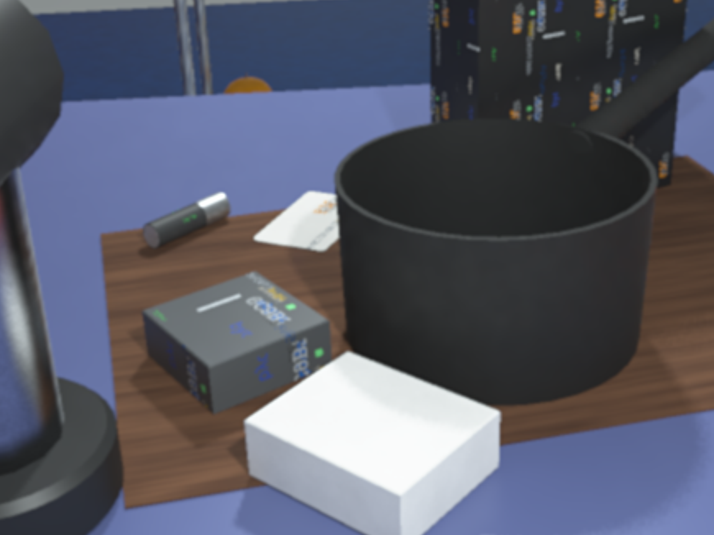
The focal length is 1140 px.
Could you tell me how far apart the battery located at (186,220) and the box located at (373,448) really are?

approximately 316 millimeters

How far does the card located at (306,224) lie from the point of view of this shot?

approximately 791 millimeters

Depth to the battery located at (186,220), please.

approximately 773 millimeters

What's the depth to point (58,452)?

approximately 503 millimeters

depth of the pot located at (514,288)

approximately 554 millimeters

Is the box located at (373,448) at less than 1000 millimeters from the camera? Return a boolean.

true

